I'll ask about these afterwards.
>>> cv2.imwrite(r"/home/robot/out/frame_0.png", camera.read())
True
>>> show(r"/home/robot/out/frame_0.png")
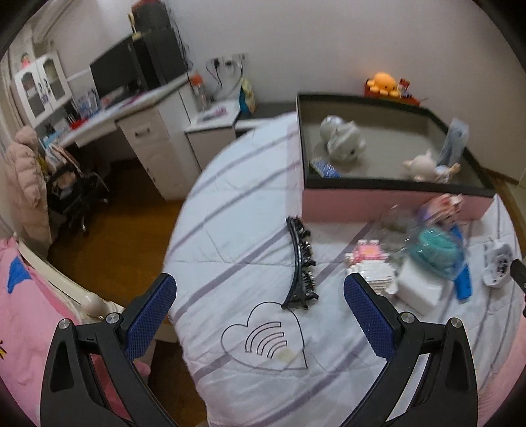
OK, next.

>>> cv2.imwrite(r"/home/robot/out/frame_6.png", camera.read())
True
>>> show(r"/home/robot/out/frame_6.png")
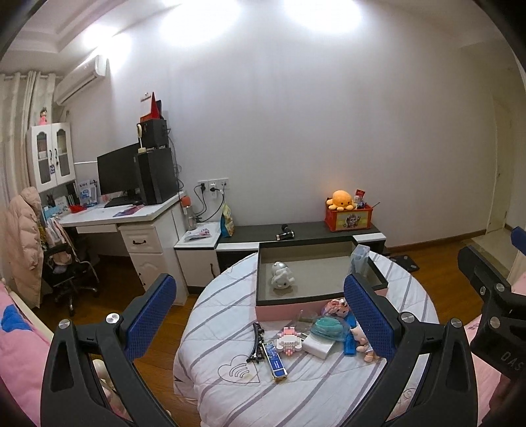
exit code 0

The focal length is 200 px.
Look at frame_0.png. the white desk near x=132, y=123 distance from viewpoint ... 84 centimetres
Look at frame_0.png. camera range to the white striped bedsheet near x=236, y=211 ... 22 centimetres
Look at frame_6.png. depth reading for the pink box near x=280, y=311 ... 36 centimetres
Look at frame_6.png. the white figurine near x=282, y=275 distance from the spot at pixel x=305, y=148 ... 116 centimetres
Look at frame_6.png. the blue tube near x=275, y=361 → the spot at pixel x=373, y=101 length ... 169 centimetres
